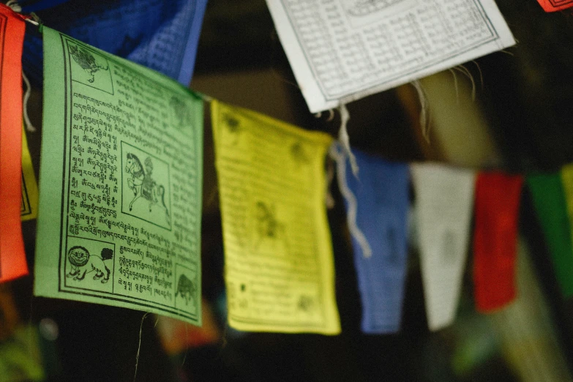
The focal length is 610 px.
The hanging string seen at <348, 197> has a depth from the camera of 674 mm.
The depth of point <484, 178> is 845 mm.
As the crow flies, the hanging string seen at <348, 197> to the yellow prayer flag seen at <274, 224> is 124 mm.
